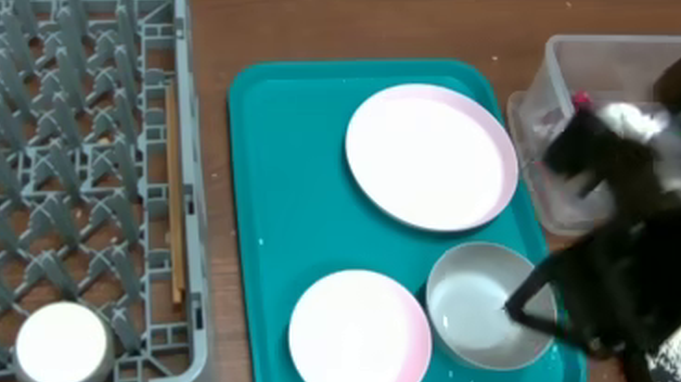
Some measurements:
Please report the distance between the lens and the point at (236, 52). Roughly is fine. Around 0.71m
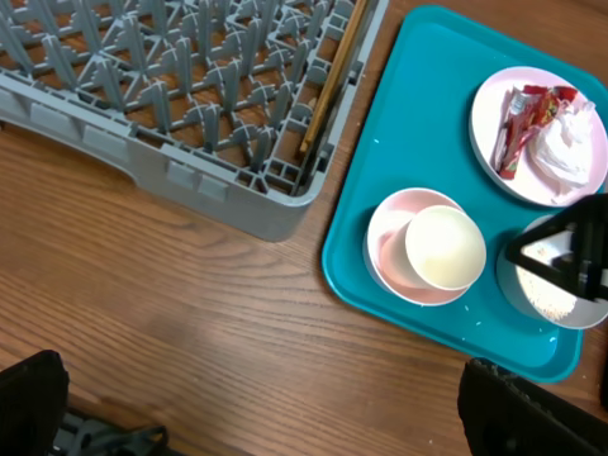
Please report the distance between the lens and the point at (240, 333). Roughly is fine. Around 0.41m
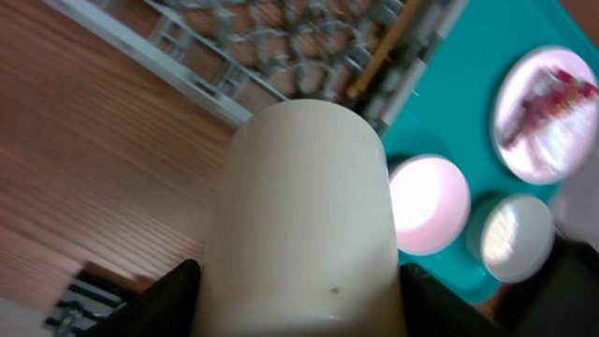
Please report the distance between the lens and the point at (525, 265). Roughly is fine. Around 0.43m
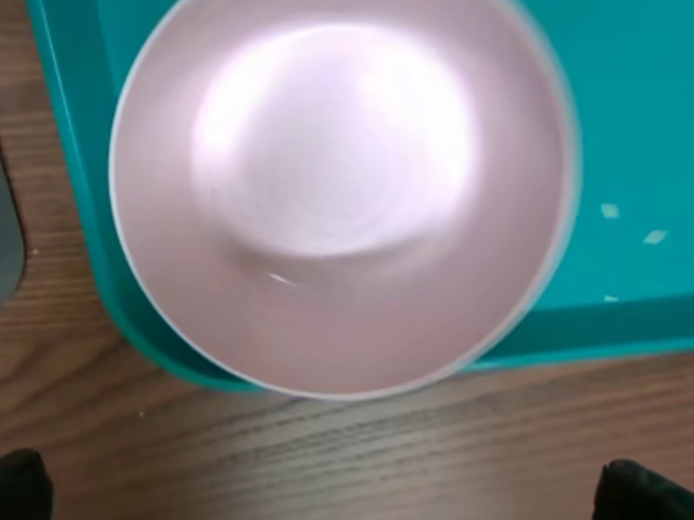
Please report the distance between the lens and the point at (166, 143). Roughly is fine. Around 0.15m
